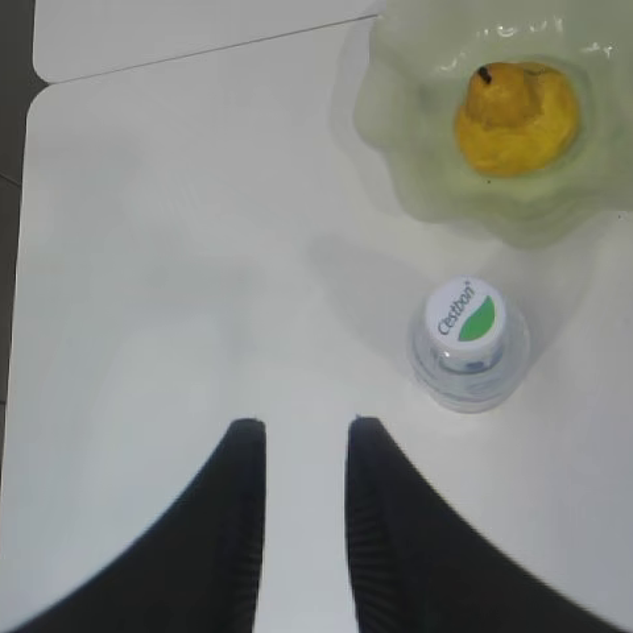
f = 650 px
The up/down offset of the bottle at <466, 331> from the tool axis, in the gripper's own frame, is 33 mm down.
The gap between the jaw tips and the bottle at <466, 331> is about 154 mm.
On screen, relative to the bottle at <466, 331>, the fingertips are lower.
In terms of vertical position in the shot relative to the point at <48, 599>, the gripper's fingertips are further up.
